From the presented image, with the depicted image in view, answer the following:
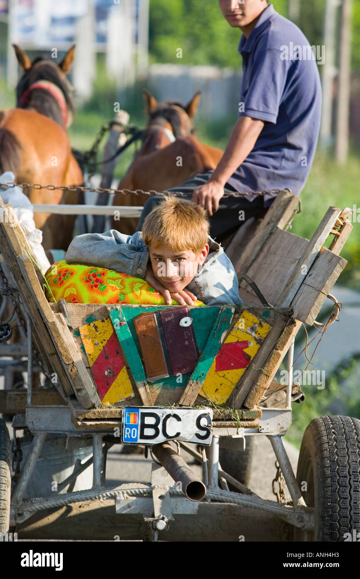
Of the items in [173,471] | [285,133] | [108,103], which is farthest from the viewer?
[108,103]

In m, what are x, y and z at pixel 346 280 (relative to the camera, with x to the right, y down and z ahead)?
(2.50, -0.13, 21.48)

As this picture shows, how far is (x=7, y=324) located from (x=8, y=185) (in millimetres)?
1587

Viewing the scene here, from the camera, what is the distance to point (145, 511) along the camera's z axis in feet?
19.9

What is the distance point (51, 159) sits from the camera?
12.8 metres

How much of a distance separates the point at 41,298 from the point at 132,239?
108cm

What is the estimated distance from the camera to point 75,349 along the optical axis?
19.6 feet

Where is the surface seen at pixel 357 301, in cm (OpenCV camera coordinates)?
(227, 16, 1827)

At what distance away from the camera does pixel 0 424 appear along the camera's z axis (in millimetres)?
6742

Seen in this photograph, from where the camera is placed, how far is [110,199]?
15398 millimetres

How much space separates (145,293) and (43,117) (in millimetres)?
7602

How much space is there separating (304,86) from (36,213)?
4121mm

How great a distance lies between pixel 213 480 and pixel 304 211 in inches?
937

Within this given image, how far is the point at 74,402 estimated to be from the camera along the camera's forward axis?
627 centimetres

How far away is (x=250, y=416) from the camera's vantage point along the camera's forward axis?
6.20 meters

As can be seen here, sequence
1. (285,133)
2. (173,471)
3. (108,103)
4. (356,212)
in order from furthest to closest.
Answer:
(108,103)
(285,133)
(356,212)
(173,471)

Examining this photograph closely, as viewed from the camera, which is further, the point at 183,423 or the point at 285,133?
the point at 285,133

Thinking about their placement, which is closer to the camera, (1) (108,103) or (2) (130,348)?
(2) (130,348)

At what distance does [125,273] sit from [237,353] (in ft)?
2.32

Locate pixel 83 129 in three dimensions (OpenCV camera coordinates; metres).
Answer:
(-4.51, -7.48, 66.94)

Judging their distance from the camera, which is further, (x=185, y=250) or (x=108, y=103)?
(x=108, y=103)

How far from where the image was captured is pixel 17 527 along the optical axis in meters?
6.69

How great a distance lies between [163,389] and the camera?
6.14 meters
